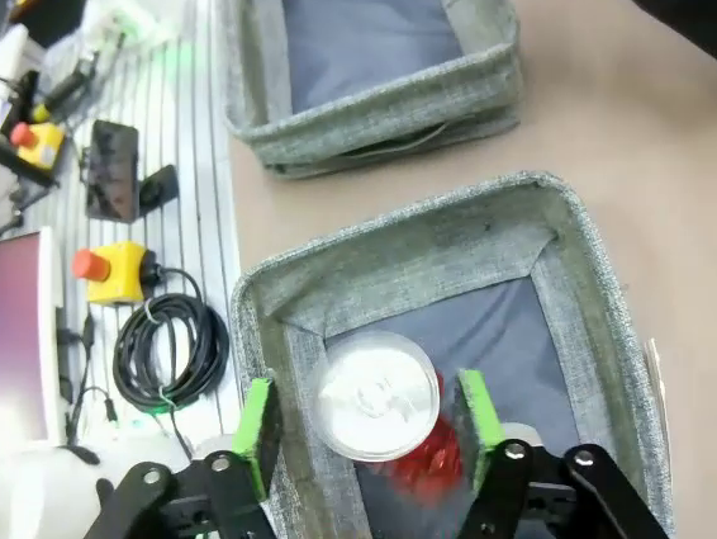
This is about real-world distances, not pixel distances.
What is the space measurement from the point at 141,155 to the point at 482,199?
576mm

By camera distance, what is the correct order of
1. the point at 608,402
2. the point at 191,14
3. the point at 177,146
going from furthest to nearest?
1. the point at 191,14
2. the point at 177,146
3. the point at 608,402

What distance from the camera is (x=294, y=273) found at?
0.29m

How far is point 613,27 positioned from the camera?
0.35 metres

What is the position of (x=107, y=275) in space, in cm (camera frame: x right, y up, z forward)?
(-31.9, -0.7, 52.4)

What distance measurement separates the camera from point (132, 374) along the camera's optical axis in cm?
52.5

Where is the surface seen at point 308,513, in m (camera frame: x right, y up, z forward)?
(-0.033, -0.160, 0.273)

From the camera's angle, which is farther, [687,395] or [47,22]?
[47,22]

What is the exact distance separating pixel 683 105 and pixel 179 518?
1.478 ft

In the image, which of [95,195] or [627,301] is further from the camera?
[95,195]

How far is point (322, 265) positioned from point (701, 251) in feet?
0.96

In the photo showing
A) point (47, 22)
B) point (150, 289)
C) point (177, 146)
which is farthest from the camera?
point (47, 22)

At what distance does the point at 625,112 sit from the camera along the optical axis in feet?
1.09

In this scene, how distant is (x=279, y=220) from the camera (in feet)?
1.25

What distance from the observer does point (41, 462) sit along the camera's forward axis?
313 millimetres

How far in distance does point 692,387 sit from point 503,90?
26.0 centimetres

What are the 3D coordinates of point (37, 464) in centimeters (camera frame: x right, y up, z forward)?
(-27.9, -16.9, 30.6)

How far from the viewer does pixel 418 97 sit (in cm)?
29.5

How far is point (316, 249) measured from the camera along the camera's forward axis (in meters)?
0.28

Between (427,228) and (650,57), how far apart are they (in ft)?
0.94

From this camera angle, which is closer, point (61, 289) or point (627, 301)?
point (627, 301)

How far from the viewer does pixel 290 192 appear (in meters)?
0.39

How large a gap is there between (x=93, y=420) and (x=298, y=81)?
1.615 feet
